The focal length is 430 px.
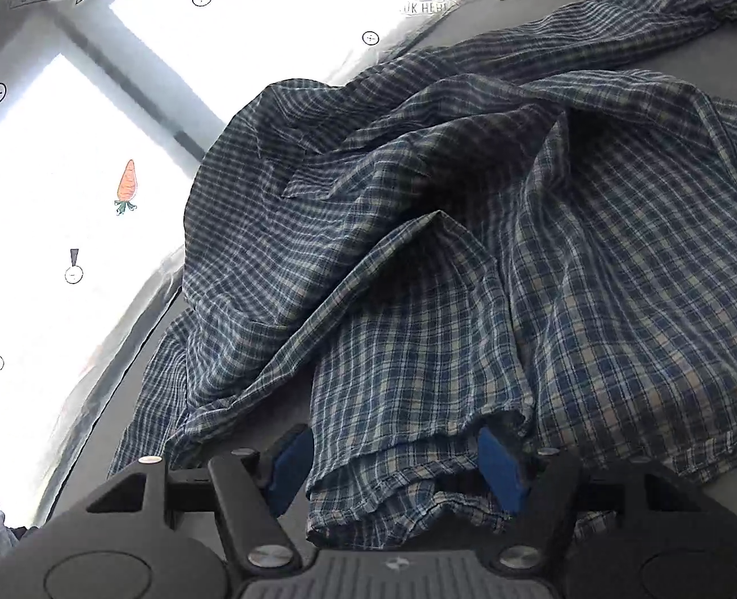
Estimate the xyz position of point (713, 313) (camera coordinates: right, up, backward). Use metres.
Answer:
(0.145, -0.003, -0.136)

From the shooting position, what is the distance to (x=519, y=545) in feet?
0.19

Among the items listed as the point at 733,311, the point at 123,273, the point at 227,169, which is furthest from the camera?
the point at 123,273

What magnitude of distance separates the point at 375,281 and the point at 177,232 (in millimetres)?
433

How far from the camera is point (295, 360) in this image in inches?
10.18

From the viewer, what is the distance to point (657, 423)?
0.388ft

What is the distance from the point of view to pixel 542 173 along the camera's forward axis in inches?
8.17

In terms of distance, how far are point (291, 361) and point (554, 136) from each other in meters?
0.21

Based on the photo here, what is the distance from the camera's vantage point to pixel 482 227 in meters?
0.24

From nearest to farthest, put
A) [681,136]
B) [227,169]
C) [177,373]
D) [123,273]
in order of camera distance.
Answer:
1. [681,136]
2. [177,373]
3. [227,169]
4. [123,273]

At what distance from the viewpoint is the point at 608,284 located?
0.566ft

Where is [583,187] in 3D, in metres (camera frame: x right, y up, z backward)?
(0.123, 0.067, -0.219)

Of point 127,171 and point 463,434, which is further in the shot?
point 127,171

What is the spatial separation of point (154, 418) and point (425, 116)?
0.37 metres

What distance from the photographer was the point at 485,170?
0.26 m

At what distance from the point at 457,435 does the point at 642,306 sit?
10.2cm

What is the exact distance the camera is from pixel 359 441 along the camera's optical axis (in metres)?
0.19

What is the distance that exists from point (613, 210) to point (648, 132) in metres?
0.07

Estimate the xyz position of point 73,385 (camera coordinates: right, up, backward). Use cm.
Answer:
(-47.1, -12.3, -54.4)

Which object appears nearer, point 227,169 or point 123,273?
point 227,169

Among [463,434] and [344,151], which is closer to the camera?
[463,434]

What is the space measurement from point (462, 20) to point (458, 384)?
2.097 feet

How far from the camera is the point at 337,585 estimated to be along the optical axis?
52 mm
